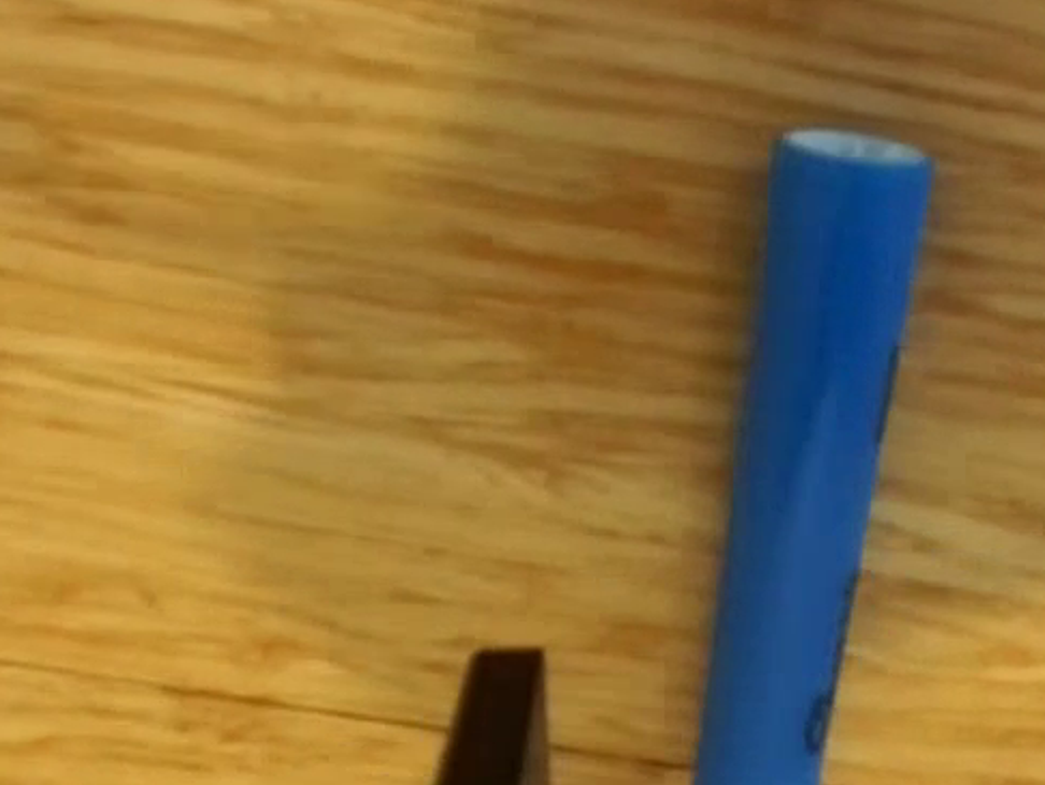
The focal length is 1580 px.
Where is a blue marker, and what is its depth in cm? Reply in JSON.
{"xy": [850, 181], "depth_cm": 16.5}
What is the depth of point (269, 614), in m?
0.211
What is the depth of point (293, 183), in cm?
18.6
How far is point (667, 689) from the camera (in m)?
0.214
